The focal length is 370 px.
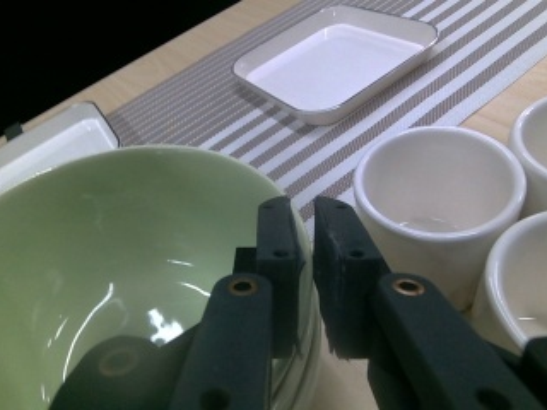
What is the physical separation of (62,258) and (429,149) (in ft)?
0.593

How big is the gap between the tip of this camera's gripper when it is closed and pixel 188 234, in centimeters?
8.7

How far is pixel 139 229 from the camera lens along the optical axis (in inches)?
7.31

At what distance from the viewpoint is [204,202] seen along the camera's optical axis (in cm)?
17.9

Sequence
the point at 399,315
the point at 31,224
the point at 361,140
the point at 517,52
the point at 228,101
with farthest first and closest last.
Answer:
the point at 228,101 > the point at 517,52 > the point at 361,140 > the point at 31,224 > the point at 399,315

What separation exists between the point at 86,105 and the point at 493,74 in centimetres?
38.1

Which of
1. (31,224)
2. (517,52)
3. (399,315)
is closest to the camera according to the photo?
(399,315)

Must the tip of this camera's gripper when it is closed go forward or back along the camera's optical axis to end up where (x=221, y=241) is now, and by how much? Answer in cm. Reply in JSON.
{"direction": "forward", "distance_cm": 6.7}

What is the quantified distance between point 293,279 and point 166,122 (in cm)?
32.5

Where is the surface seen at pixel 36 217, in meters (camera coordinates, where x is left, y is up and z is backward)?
(0.110, -0.006, -0.171)

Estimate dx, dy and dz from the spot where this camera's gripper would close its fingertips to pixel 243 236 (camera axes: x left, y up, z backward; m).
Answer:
(0.022, -0.009, -0.061)

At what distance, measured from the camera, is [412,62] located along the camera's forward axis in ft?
0.979

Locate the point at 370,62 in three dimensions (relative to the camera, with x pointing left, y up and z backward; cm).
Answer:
(-8.8, 13.0, -33.9)

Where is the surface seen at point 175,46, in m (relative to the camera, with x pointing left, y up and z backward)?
(0.131, 0.210, -0.490)

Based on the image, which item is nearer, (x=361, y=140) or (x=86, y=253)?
(x=86, y=253)

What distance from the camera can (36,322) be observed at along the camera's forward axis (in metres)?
0.171

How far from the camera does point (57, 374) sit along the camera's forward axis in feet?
0.556

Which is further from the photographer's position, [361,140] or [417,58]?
[417,58]

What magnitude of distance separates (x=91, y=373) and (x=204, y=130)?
0.303m

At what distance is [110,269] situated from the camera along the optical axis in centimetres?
18.5

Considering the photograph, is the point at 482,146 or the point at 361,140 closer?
the point at 482,146

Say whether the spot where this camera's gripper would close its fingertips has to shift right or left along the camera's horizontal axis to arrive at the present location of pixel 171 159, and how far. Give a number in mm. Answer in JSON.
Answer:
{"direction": "left", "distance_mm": 56}

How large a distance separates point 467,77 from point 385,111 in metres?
0.070

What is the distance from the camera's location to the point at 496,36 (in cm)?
31.6

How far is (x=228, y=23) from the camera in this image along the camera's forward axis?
0.493 m

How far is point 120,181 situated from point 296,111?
161 mm

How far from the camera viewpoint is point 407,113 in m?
0.280
